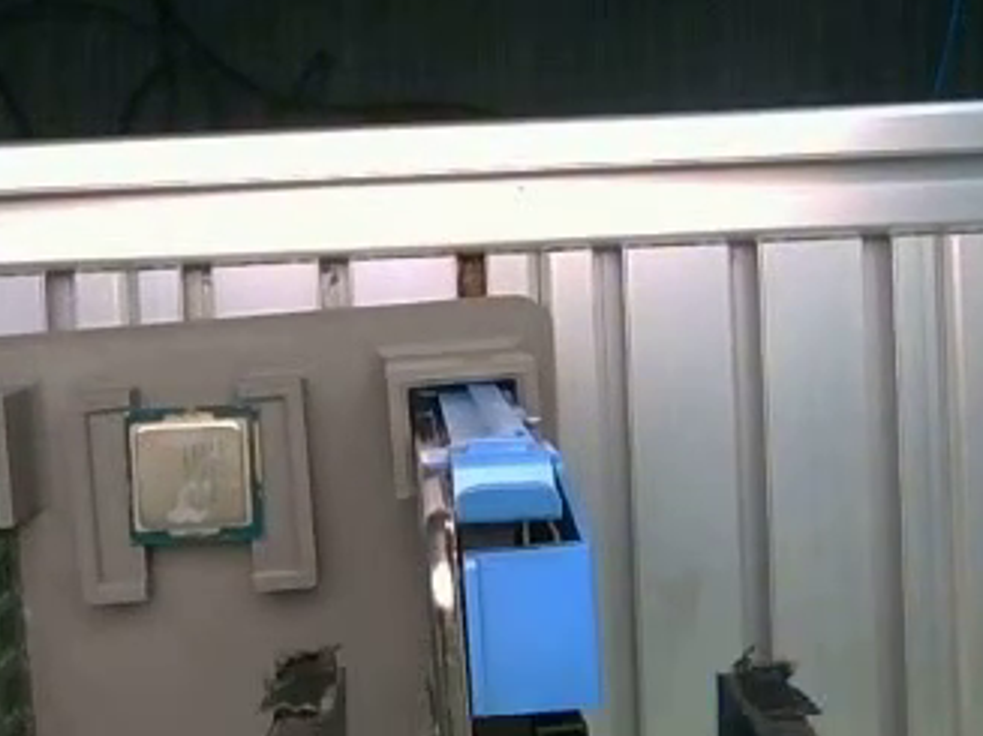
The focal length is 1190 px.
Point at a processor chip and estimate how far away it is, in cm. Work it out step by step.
Location: (193, 458)
Edge pixels: (130, 474), (260, 474)
Size in the image = 260 - 130 = 130 px
Physical size ~ 3.5 cm
Depth = focal length * physical size / size in the image = 1190 * 3.5 / 130 = 32.0 cm
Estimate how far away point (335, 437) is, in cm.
33.7
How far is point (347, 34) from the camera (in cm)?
114.7
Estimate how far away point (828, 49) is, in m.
1.158
